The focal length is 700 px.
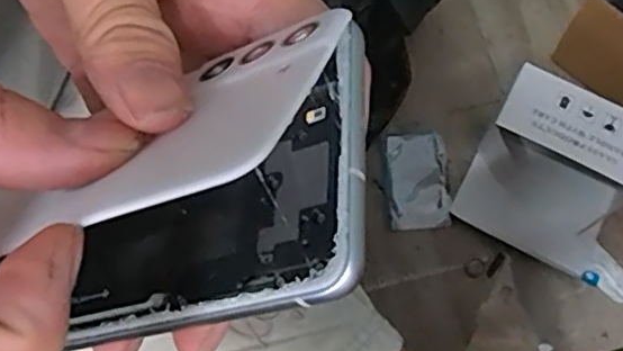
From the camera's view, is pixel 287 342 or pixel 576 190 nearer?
pixel 287 342

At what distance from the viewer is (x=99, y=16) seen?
0.18m

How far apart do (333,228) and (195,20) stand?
83 millimetres

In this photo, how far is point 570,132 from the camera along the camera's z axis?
2.699ft

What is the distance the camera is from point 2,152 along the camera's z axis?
15.3 centimetres

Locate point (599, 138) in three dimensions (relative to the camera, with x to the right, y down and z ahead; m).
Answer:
(0.342, -0.043, 0.817)

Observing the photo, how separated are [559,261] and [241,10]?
772 millimetres

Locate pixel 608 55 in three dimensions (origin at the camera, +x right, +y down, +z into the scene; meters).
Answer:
(0.377, -0.151, 0.872)

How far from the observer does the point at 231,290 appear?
0.16m

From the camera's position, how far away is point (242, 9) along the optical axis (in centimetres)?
19.3

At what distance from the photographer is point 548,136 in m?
0.83

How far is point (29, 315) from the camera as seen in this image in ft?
0.42

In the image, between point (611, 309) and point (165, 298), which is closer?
point (165, 298)

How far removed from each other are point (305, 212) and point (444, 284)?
74.0 centimetres

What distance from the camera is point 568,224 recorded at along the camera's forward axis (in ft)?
2.90

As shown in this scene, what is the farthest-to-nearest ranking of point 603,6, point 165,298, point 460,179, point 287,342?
point 460,179
point 603,6
point 287,342
point 165,298

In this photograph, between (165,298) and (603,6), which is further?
(603,6)

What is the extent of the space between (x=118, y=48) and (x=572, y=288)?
31.62 inches

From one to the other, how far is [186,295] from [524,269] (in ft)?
2.53

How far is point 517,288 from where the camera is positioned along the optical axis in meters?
0.87

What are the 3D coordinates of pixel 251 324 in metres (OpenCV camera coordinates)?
(-0.029, 0.073, 0.344)

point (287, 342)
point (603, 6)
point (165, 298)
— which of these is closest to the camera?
point (165, 298)

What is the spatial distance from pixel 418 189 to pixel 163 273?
748 mm
